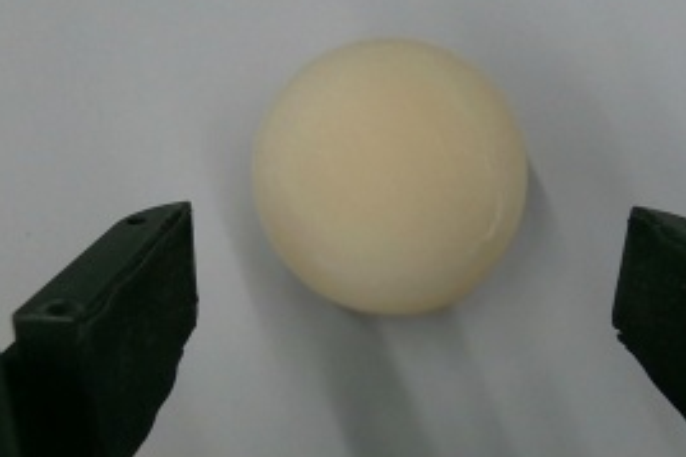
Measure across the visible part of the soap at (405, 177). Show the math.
True size: about 6.7 cm
Edges: (253, 177), (526, 177)
Size in pixels = 526 - 253 = 273 px
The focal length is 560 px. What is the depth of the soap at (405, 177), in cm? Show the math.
Distance = focal length * true size / size in pixels = 560 * 6.7 / 273 = 13.7 cm
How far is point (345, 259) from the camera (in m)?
0.129
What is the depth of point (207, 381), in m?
0.148
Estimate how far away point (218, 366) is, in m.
0.149
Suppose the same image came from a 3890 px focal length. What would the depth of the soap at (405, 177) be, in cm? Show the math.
Distance = focal length * true size / size in pixels = 3890 * 6.7 / 273 = 95.5 cm
